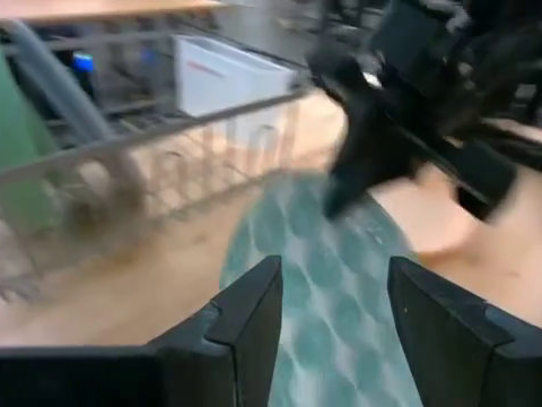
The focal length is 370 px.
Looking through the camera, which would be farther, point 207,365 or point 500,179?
point 500,179

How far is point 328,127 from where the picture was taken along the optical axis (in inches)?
25.31

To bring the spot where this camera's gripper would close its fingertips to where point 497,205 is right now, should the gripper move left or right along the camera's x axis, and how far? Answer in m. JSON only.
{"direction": "right", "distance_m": 0.120}

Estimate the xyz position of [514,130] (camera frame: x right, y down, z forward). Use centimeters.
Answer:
(43.0, -12.9, 60.8)

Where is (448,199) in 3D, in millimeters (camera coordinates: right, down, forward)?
(236, -5, 464)

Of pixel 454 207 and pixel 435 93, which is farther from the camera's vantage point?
pixel 454 207

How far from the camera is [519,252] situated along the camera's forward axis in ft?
1.274

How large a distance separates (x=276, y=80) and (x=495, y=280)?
0.337m

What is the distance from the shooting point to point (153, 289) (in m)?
0.351

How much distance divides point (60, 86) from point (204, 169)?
19.6 cm

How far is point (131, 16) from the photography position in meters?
1.789

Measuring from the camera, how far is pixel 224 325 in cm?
6.5

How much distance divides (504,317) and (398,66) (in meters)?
0.185

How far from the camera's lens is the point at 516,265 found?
37.4 centimetres

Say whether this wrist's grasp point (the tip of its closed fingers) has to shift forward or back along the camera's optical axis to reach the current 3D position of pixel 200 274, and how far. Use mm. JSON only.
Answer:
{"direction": "forward", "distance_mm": 259}

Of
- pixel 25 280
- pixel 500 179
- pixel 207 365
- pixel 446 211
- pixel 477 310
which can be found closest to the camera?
pixel 207 365

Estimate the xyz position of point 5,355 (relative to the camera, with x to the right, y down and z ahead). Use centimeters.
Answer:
(-2.5, 1.5, 3.7)

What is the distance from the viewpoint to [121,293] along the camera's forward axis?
348 millimetres

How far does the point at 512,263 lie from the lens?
0.375 m

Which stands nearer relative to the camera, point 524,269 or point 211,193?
point 524,269

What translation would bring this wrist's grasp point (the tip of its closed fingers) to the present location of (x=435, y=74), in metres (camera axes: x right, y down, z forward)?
(0.079, -0.098, 0.105)

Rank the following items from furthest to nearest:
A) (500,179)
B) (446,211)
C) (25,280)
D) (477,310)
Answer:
(446,211) → (25,280) → (500,179) → (477,310)

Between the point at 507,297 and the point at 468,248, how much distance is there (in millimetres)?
72

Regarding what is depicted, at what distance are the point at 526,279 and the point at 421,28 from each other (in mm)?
294

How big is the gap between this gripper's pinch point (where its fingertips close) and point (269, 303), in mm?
34

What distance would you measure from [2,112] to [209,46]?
0.270 metres

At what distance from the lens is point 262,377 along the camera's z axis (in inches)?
3.06
